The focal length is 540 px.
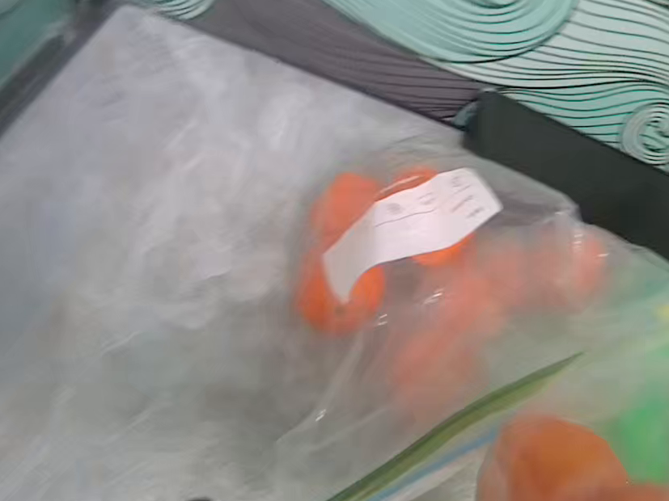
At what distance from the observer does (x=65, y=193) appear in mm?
486

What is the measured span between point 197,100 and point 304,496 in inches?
14.64

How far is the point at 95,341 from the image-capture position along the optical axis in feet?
1.386

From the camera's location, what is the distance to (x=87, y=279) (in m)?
0.448

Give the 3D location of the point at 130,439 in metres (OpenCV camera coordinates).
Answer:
(-0.120, 0.109, 0.390)

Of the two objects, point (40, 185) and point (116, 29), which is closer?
point (40, 185)

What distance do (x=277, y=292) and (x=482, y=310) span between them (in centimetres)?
16.8

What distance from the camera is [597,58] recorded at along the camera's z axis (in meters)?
0.618

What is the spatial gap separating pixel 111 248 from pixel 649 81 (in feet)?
2.045

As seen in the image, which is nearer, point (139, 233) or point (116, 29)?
point (139, 233)

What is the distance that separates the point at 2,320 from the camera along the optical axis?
0.420 meters

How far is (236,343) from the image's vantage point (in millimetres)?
437

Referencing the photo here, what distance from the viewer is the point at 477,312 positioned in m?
0.409

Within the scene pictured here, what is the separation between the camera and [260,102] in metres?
0.603

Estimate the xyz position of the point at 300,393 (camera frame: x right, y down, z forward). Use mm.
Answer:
(-19, 97, 424)

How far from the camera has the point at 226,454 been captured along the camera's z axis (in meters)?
0.393

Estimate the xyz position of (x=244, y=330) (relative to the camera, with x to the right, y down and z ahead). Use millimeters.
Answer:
(-61, 56, 445)

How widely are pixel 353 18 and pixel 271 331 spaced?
389 millimetres

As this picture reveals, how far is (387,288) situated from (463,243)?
0.225ft

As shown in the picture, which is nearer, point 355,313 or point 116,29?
point 355,313

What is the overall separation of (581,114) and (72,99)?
580 millimetres
